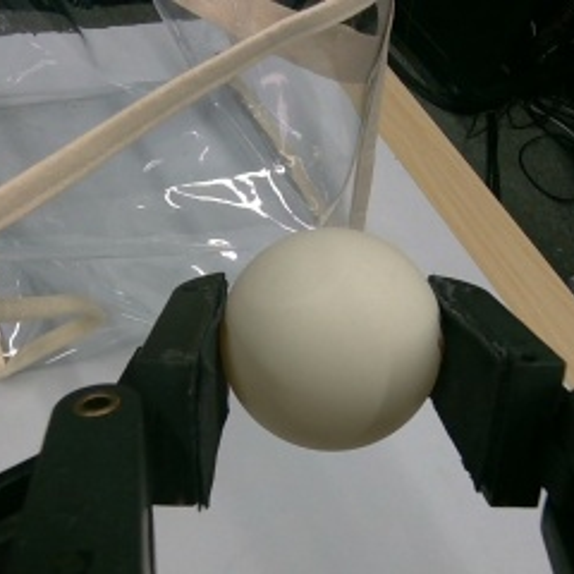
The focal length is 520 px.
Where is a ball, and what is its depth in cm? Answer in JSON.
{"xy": [331, 336], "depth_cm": 8.1}
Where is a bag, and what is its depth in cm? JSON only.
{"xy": [53, 163], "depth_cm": 15.0}
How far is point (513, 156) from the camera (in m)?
1.553
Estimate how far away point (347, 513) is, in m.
0.294
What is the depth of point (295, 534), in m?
0.281
